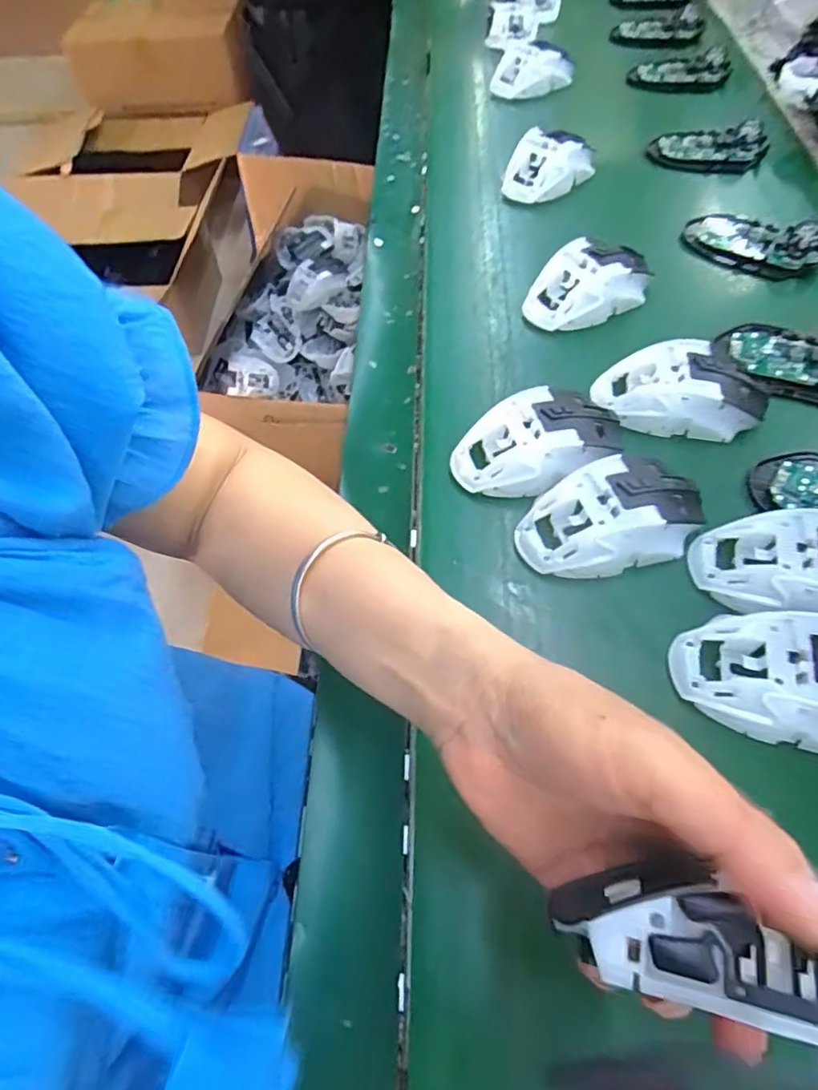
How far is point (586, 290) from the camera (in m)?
0.460
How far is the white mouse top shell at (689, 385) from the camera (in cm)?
41.2
